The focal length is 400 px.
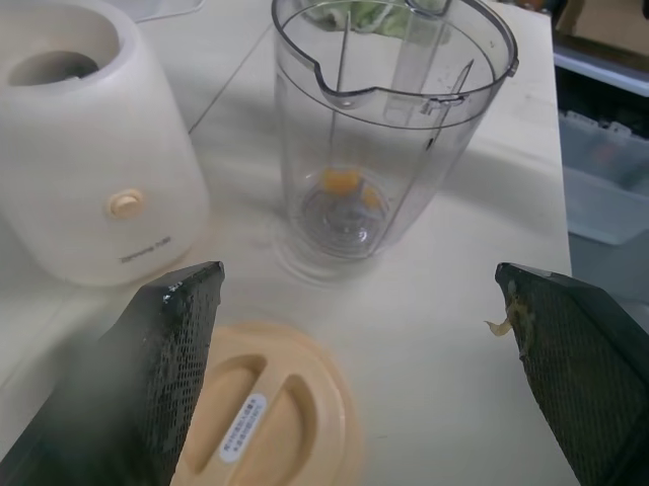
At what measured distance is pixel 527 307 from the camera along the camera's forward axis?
8.7 centimetres

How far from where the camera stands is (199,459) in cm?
21.4

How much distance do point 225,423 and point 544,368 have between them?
0.195 meters

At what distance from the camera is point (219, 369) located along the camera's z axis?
0.245 m

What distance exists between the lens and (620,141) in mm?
1103

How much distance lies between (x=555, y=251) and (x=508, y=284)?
31.0 centimetres

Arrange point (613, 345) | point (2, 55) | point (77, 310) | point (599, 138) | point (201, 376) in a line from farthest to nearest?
point (599, 138), point (77, 310), point (2, 55), point (201, 376), point (613, 345)

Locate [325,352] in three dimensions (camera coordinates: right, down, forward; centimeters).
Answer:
(0.1, 7.7, 27.7)

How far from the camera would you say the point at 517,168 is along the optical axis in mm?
419

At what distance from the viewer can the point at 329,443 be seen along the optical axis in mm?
232

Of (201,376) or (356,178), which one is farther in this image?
(356,178)

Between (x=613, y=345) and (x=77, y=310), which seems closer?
(x=613, y=345)

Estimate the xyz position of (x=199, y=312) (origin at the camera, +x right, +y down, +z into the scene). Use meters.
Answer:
(-0.025, 0.014, 0.081)

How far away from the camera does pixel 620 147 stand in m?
1.112

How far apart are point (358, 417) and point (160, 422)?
0.215 m

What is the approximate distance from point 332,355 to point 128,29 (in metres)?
0.241

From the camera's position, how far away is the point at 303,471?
21.7 cm

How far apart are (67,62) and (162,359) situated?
256mm

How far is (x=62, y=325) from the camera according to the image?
0.886 ft

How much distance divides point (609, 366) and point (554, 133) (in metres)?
0.489

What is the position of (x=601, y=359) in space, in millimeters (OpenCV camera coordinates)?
(45, 19, 64)

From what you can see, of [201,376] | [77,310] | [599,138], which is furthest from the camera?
[599,138]

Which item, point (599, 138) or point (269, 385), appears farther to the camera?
point (599, 138)
